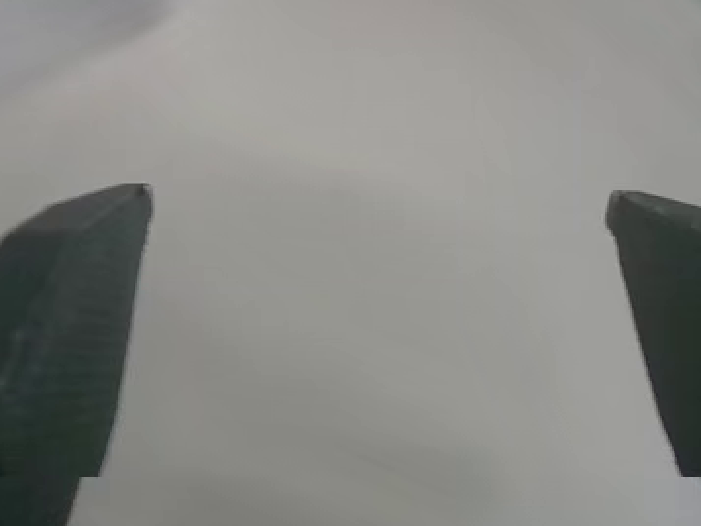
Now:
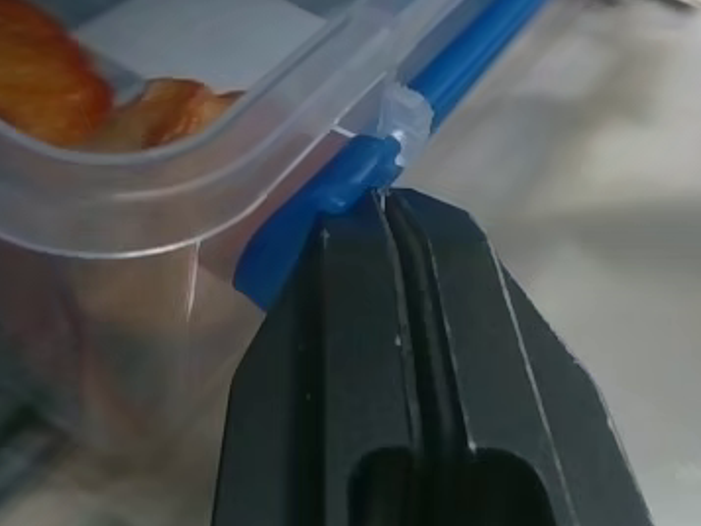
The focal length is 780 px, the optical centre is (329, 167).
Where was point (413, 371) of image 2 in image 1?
on the gripper
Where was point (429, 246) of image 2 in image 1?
on the gripper
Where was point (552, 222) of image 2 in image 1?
out of view
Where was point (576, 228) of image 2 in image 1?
out of view
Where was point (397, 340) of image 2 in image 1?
on the gripper
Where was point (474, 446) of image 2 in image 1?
on the gripper
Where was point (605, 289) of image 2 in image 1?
out of view
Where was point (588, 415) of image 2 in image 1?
on the gripper
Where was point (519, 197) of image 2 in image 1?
out of view
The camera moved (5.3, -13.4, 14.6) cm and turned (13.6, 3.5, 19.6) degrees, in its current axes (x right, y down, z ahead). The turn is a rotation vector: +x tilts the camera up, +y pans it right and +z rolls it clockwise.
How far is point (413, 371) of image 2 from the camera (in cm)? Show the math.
Match in image 1: it moves with the camera, so can't triangulate
Depth ≈ 6.4 cm
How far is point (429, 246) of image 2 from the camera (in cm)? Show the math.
Match in image 1: it moves with the camera, so can't triangulate
Depth ≈ 7.5 cm
